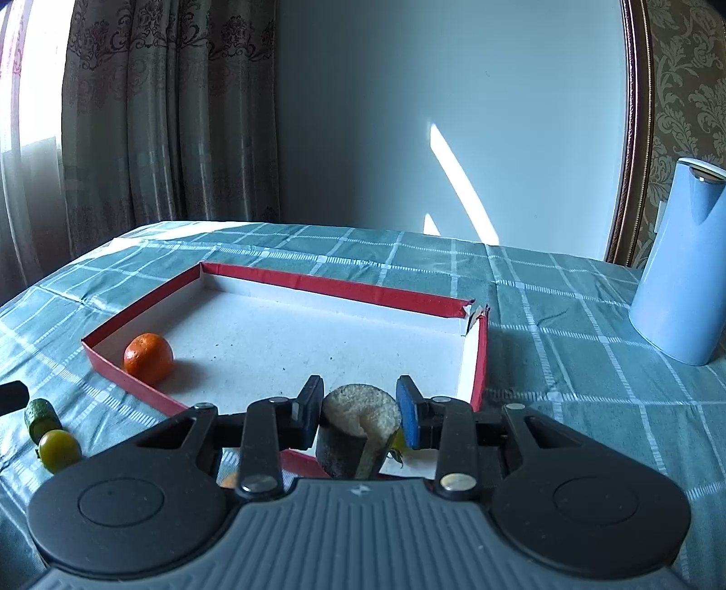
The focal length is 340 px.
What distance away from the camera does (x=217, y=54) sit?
89.5 cm

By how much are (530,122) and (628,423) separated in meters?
0.893

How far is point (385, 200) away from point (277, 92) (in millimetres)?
635

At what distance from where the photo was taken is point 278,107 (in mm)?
1161

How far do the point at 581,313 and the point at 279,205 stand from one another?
48.95 inches

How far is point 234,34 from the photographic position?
2.877 feet

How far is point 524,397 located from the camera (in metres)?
0.239

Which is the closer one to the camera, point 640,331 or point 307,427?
point 307,427

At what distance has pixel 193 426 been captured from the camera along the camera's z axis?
7.5 cm

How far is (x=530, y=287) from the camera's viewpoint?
41.1 centimetres

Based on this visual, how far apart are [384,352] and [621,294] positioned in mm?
404

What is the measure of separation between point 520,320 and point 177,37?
1187 mm

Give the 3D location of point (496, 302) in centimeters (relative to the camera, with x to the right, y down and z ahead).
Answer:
(16.0, 0.0, 37.4)

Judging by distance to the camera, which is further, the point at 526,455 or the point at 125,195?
the point at 125,195

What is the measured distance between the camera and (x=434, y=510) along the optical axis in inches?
1.94

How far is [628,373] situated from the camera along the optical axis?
254 mm

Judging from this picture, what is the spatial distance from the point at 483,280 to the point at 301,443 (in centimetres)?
38.7

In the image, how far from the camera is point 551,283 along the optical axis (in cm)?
42.8

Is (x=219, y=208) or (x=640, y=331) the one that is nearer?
(x=640, y=331)

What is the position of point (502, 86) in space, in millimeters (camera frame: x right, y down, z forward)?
(417, -629, 780)

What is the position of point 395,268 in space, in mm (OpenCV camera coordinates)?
(48, -45, 450)

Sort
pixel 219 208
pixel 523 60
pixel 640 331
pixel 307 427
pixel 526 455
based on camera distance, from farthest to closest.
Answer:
1. pixel 219 208
2. pixel 523 60
3. pixel 640 331
4. pixel 307 427
5. pixel 526 455

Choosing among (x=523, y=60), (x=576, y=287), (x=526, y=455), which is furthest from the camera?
(x=523, y=60)
